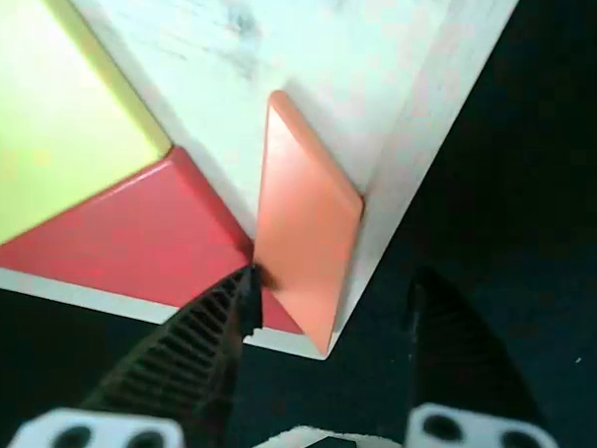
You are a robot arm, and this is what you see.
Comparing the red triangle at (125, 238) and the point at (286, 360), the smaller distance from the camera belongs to the red triangle at (125, 238).
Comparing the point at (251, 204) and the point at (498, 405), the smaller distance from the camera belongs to the point at (498, 405).
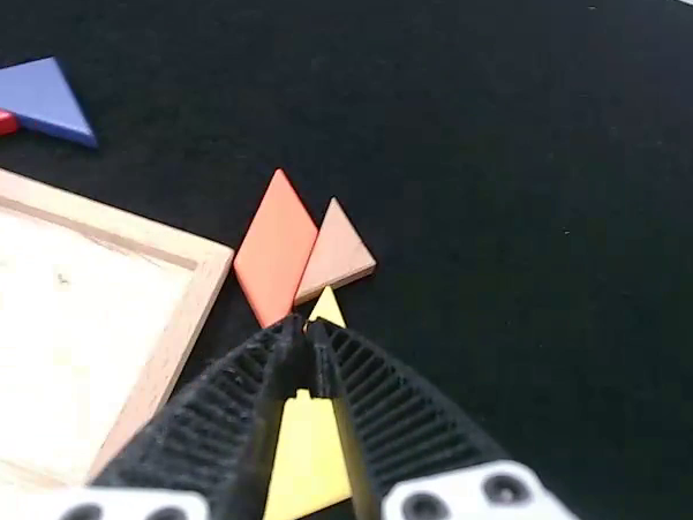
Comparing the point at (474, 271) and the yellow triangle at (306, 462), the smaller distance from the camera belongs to the yellow triangle at (306, 462).
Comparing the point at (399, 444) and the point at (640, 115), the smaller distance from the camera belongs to the point at (399, 444).
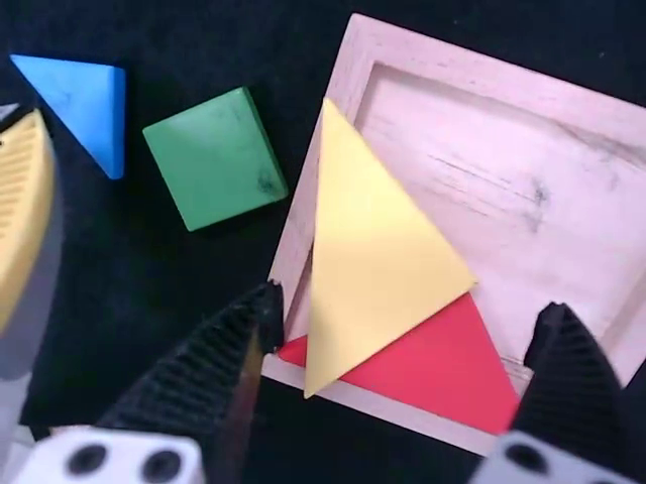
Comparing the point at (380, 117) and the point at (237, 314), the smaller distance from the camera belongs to the point at (237, 314).
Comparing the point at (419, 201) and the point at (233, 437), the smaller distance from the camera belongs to the point at (233, 437).
